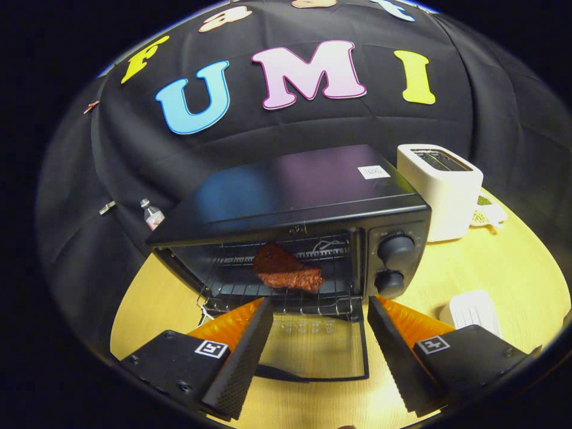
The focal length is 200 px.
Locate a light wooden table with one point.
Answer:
[526,268]

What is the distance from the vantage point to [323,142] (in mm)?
622

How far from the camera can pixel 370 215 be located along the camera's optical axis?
0.472 feet

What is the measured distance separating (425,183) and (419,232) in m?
0.173

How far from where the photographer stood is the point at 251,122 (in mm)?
597

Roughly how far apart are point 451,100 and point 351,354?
0.986 meters

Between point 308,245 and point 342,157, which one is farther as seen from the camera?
point 308,245

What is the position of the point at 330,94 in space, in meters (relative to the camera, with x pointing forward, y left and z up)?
(0.518, -0.125, 0.459)

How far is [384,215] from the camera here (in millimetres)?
141

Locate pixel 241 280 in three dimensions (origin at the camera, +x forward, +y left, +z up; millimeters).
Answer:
(324, 83, -133)

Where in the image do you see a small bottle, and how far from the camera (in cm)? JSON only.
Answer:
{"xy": [152, 214], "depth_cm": 48.0}

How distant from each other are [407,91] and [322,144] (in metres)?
0.415

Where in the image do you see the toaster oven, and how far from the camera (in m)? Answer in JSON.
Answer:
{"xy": [311, 208], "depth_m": 0.169}

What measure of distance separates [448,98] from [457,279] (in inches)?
31.38

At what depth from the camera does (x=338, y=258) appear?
12.19 inches

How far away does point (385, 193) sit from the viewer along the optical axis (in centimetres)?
16.0

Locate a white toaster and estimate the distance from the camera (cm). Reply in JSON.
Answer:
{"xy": [443, 190], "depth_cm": 22.8}

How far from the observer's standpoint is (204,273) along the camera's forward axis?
0.962ft

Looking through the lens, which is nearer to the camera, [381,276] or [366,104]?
[381,276]

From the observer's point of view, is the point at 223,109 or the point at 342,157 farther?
the point at 223,109

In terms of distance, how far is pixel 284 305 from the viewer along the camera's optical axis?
249 millimetres
